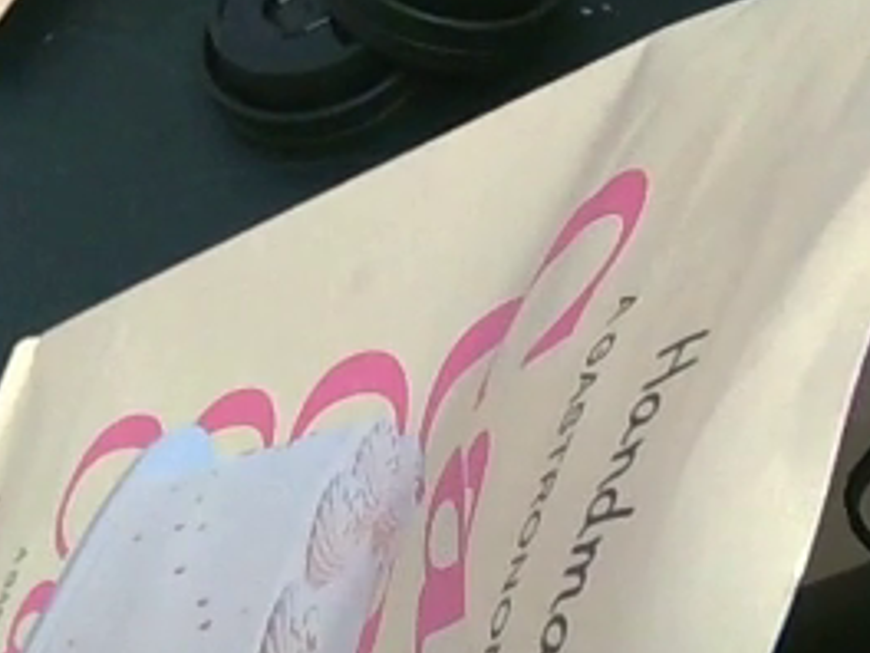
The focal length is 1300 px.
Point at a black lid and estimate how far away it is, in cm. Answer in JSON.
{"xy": [294, 80], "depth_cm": 43.2}
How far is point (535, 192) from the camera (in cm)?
17.5
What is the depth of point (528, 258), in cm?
16.7
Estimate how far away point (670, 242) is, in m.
0.12
